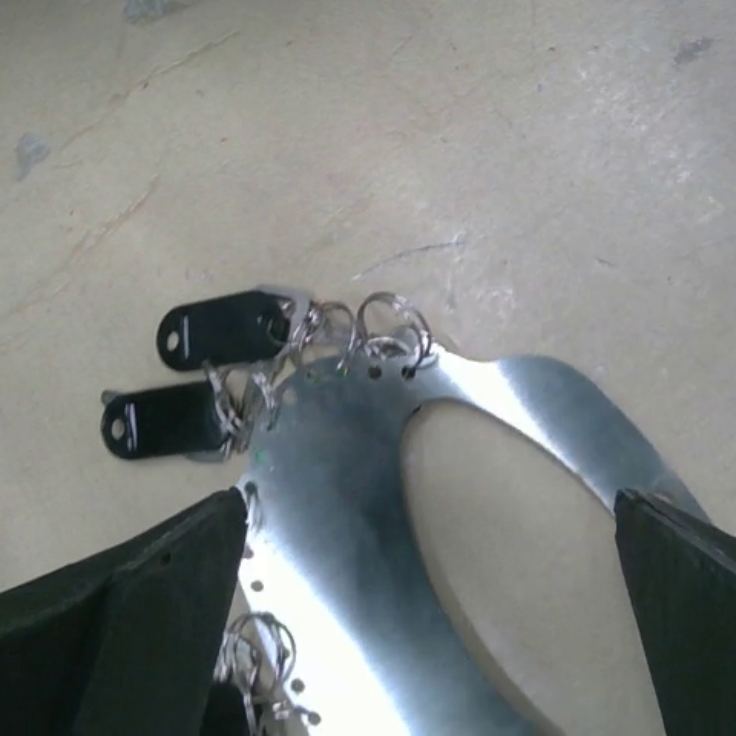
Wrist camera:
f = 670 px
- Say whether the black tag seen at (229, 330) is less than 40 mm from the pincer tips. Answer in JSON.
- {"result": false}
